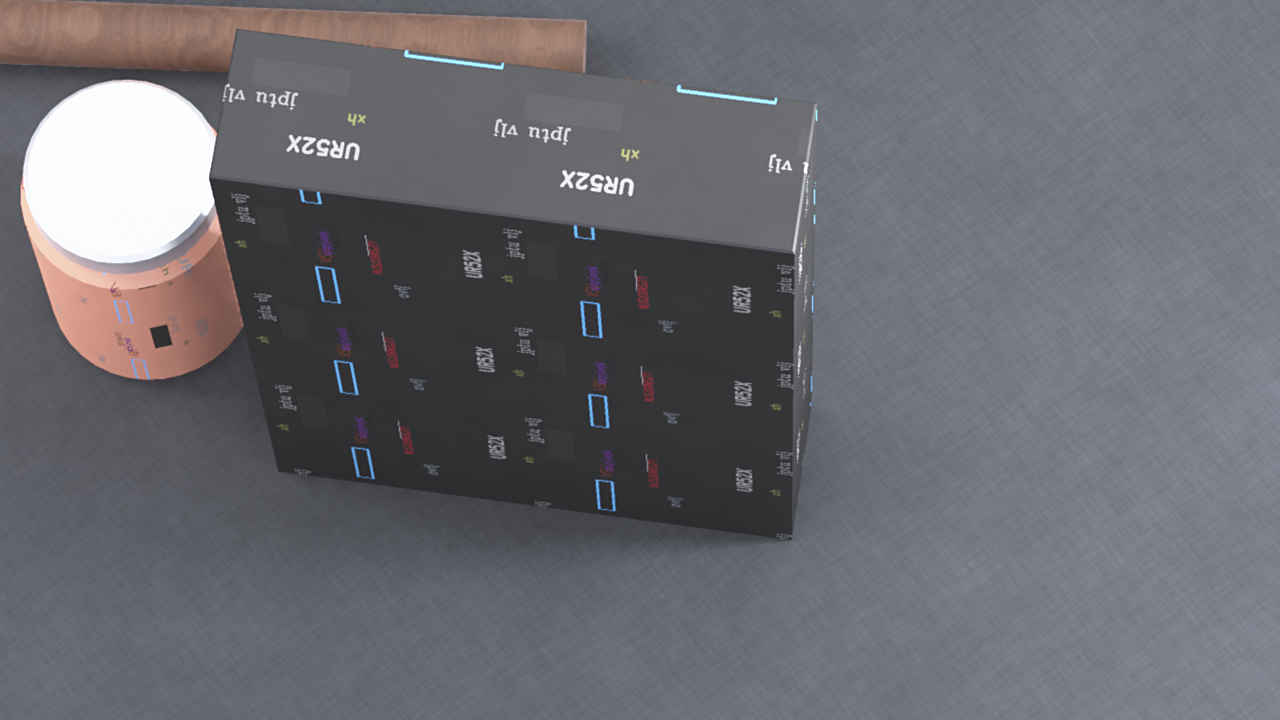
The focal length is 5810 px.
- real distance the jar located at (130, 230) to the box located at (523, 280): 20 cm
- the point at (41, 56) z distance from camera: 220 cm
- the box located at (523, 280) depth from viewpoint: 194 cm
